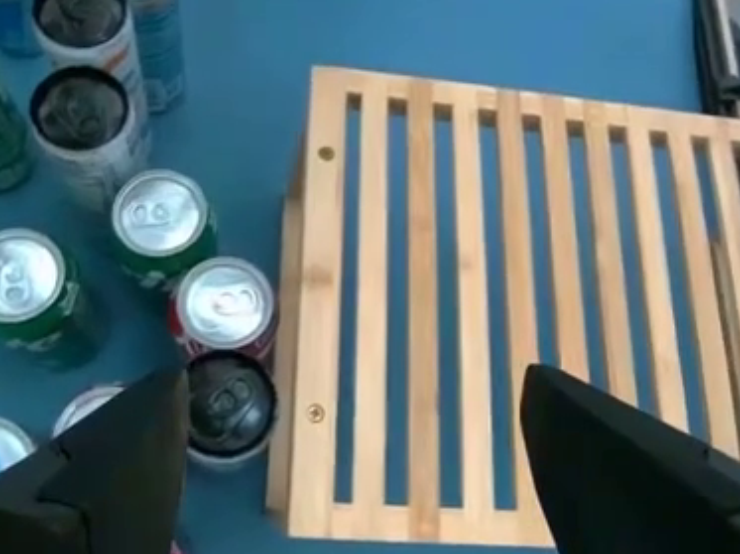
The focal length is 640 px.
If the white can at (88, 136) is handed over to where the red Coca-Cola can at (225, 294) sits, which way does it travel in the image, left or right?
Answer:
right
If you stood in front of the camera facing into its lens, which hand would be on the side of the red Coca-Cola can at (225, 294): right or left?
Answer:
right
If the picture were mirrored top-to-bottom, would the red Coca-Cola can at (225, 294) then sit nearer the top edge than the white can at (88, 136)?
Answer:
yes
In OpenGL-style texture coordinates with v = 0 at the bottom of the image, which has the greater v, the red Coca-Cola can at (225, 294) or the white can at (88, 136)?
Answer:
the white can
